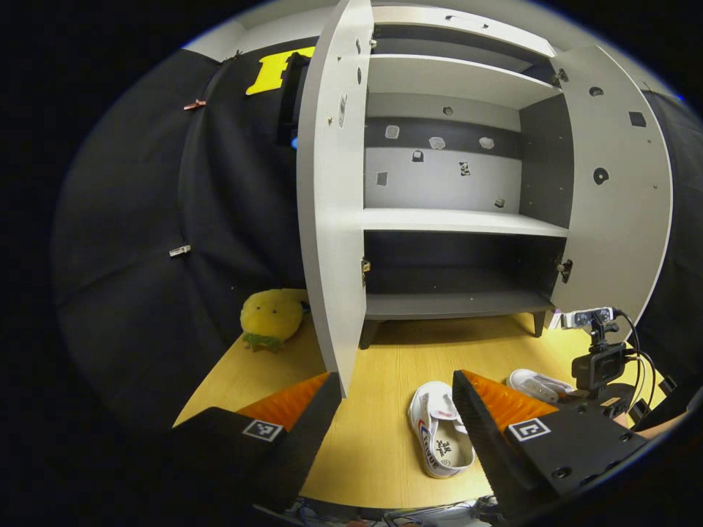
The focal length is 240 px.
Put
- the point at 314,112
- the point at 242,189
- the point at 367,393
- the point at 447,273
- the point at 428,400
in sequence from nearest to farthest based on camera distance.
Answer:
the point at 314,112 < the point at 428,400 < the point at 367,393 < the point at 447,273 < the point at 242,189

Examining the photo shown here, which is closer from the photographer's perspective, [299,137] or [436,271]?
[299,137]

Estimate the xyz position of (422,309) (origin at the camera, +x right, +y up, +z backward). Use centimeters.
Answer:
(14.5, -10.9, -46.2)

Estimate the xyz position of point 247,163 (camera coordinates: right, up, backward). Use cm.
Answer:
(-40.1, 40.7, -72.9)

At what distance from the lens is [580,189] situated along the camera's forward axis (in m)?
0.27

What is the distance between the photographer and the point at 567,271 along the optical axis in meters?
0.34

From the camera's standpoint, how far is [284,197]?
76.7cm

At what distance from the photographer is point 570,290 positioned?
326 mm

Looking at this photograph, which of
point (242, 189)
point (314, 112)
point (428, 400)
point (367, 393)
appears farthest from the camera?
point (242, 189)

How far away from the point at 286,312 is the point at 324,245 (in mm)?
456

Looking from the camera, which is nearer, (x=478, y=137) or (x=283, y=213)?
(x=478, y=137)

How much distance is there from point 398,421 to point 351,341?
0.681ft

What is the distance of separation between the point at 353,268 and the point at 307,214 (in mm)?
170

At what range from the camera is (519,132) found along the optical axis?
48.9 cm

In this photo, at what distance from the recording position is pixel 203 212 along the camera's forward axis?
798mm

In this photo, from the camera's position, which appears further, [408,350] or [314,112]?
[408,350]

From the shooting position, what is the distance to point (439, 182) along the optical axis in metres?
0.61

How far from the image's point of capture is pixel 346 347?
276 mm

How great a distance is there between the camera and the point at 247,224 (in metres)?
0.81

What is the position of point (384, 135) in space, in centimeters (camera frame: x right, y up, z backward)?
(7.6, 42.1, -58.1)

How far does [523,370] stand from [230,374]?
0.66 meters

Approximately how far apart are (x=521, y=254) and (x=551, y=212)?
0.629 ft

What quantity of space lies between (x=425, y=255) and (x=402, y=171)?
0.972 feet
